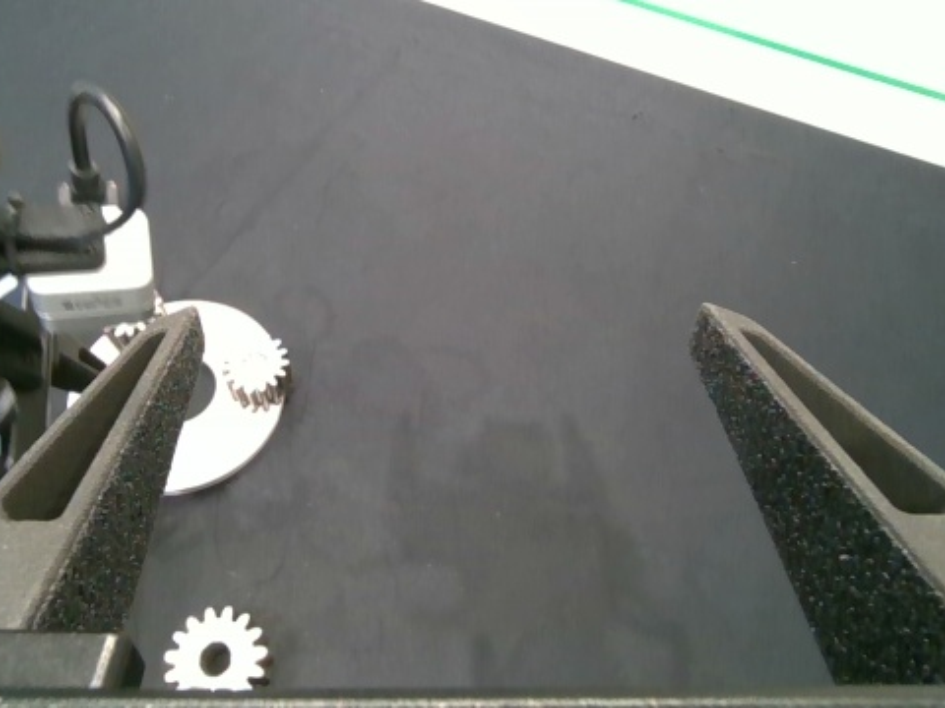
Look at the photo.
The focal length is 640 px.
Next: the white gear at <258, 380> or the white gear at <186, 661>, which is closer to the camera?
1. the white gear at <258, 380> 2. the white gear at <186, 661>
2
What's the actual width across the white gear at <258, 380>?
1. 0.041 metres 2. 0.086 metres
1
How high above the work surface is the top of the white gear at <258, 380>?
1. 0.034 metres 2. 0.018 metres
1
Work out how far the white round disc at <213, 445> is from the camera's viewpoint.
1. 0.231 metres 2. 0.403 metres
2
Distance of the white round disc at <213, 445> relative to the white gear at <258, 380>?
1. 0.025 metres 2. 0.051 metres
2
